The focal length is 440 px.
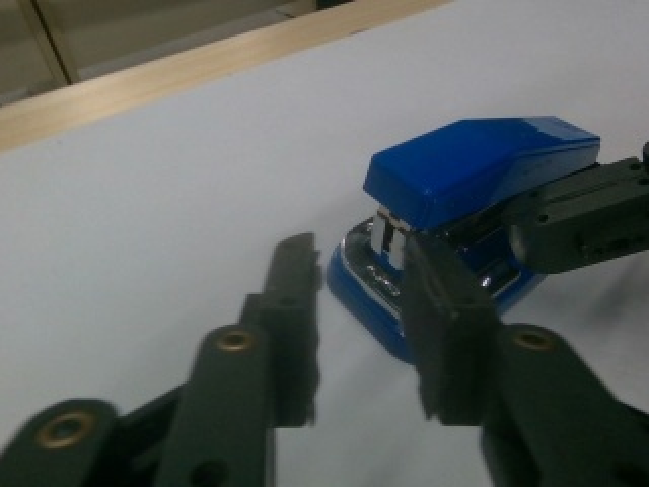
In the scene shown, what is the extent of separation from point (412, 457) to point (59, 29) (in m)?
1.387

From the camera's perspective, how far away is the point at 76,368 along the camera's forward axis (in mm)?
144

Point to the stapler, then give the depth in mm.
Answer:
(479, 161), 131 mm

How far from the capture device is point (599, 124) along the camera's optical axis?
0.811 ft

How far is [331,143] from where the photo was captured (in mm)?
233

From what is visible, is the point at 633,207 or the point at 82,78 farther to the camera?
the point at 82,78

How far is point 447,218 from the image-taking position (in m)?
0.124

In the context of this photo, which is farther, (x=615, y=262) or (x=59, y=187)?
(x=59, y=187)

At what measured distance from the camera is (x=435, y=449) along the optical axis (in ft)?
0.420

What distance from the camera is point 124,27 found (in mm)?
1242

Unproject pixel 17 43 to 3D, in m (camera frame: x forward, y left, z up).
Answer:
(1.087, 0.775, 0.504)

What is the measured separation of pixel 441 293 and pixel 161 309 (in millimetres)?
114

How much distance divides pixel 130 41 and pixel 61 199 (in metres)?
1.297

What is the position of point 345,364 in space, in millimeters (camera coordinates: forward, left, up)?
(146, -7, -40)

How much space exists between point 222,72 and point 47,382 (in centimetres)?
26.4

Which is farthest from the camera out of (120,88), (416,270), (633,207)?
(120,88)

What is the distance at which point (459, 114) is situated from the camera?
0.253m

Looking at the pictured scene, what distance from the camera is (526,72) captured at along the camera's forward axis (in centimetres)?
29.1
